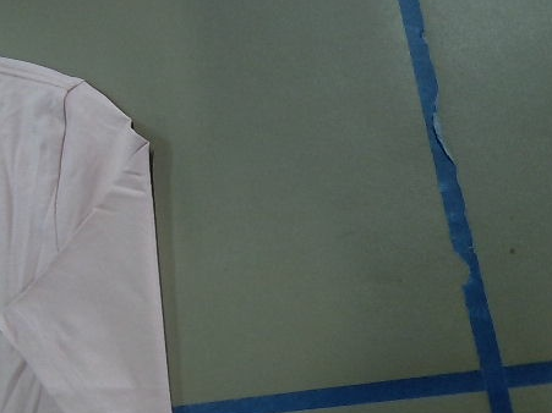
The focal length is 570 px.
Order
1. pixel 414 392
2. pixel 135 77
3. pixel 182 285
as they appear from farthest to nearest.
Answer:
pixel 135 77
pixel 182 285
pixel 414 392

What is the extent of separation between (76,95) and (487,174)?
249 mm

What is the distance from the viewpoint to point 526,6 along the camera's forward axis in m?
0.285

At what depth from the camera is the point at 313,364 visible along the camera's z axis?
29.8cm

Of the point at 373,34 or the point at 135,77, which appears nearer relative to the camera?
the point at 373,34

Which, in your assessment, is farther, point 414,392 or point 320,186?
point 320,186

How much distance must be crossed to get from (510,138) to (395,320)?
4.19 inches

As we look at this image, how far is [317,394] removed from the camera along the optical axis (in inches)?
11.66

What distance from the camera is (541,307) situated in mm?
270

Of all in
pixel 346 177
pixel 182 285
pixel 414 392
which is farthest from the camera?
pixel 182 285

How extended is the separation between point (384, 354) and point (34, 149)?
25.1 centimetres

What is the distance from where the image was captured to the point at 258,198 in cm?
31.7

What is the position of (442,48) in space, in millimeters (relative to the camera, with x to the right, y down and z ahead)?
(86, -82, 295)

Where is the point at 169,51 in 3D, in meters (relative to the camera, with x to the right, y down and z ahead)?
(-0.065, -0.095, 0.344)

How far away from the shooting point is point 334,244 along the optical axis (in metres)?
0.302

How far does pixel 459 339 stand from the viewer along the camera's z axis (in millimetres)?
279

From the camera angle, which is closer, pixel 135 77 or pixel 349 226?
pixel 349 226

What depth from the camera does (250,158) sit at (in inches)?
12.64

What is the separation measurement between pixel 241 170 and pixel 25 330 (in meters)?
0.166

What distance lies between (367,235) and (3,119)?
0.838 feet

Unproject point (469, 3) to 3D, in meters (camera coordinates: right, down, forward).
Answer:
(0.099, -0.105, 0.294)

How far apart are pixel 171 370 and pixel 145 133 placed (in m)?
0.142

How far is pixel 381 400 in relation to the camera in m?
0.287
